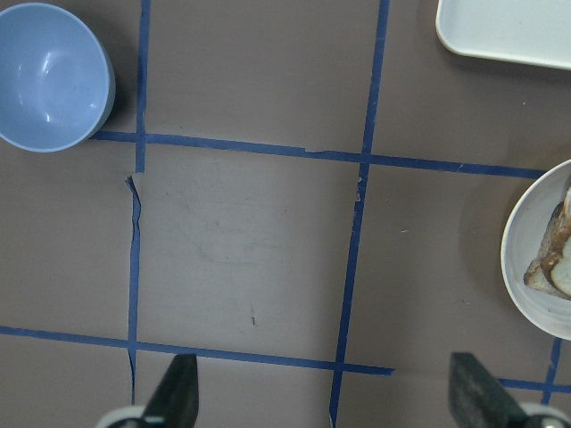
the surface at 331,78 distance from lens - 424mm
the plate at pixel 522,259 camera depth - 442mm
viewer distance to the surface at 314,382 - 477mm
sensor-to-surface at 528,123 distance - 425mm
